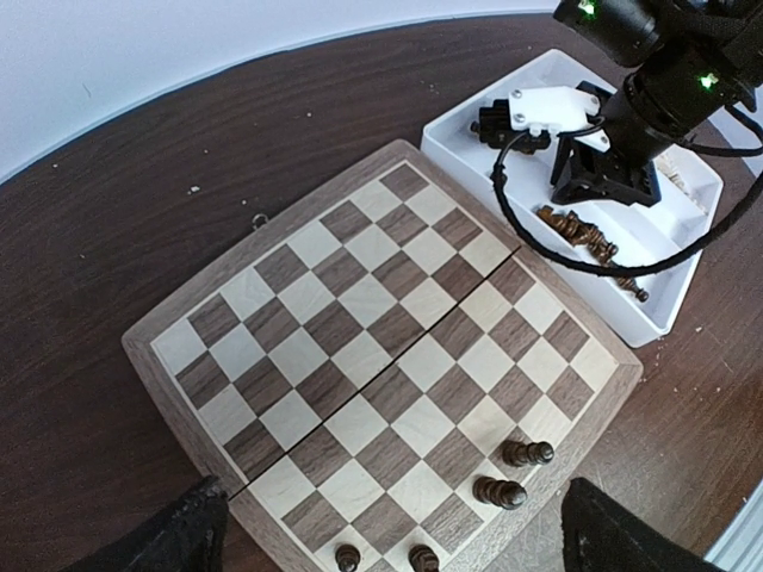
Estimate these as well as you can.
(1) What is the two-direction offset between the gripper axis and the white tray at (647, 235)? Round it. Answer in a sentence.
Solution: Aligning the claw with the white tray in the end effector's frame takes 25 centimeters right and 0 centimeters up.
(2) Can you see if the pawn at (507, 495) is left of the fingertips? Reply YES or NO.
Solution: NO
(3) Fingertips: closer than 8 centimeters to the board at (348, 368)? Reply YES or NO.
Solution: NO
(4) Compute the depth of the white tray in camera coordinates. Round it. Answer in a sentence.
Solution: The estimated depth of the white tray from the camera is 34 centimeters.
